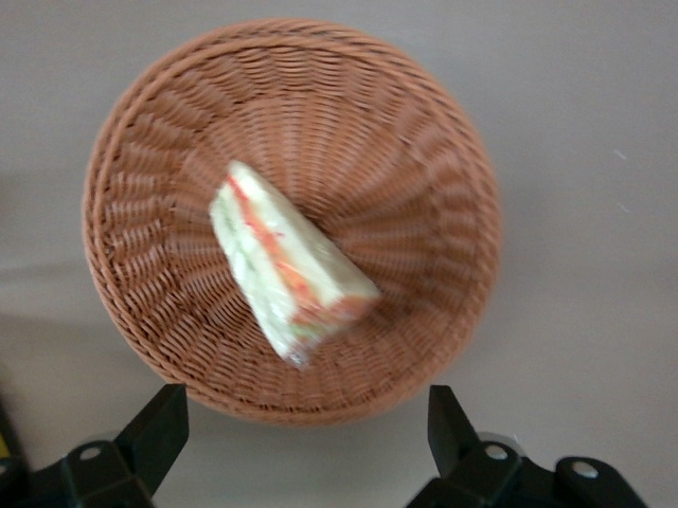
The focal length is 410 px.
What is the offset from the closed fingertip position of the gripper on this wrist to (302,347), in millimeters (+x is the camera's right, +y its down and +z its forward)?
(-9, -4, 62)

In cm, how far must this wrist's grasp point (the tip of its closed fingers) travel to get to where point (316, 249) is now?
10.8

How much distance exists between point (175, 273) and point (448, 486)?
306mm

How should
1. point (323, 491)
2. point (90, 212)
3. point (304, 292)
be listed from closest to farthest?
1. point (304, 292)
2. point (90, 212)
3. point (323, 491)

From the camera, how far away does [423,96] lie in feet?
0.847

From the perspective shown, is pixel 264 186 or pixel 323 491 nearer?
pixel 264 186

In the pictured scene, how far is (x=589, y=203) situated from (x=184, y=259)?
1.093 ft

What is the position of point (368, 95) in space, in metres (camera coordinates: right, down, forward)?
(0.018, -0.114, 0.286)

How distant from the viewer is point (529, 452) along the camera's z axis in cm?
40.7

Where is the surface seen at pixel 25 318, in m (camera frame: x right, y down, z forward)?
(-0.288, 0.053, 0.372)

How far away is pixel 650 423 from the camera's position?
394mm

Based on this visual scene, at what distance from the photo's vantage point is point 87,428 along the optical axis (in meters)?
0.408

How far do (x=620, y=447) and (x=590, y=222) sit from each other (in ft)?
0.776

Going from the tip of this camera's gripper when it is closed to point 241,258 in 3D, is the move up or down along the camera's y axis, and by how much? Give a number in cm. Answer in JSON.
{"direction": "up", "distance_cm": 5.3}

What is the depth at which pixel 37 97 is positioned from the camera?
31.4cm

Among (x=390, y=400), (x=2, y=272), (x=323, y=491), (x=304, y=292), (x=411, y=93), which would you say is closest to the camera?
(x=304, y=292)

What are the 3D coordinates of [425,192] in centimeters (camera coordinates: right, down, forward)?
(6.4, -5.2, 31.8)

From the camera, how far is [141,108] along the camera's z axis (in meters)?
0.267

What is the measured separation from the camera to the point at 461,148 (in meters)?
0.268

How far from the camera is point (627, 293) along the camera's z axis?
1.162 ft

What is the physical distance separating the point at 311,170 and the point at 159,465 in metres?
0.232

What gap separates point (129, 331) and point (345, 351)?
6.83 inches

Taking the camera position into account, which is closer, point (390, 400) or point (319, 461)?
point (390, 400)

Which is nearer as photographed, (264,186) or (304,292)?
(304,292)

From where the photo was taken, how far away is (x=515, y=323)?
364 mm

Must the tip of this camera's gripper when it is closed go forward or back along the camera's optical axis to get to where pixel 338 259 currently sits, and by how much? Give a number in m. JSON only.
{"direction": "forward", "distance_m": 0.110}

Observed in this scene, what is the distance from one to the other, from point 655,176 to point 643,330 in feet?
0.452
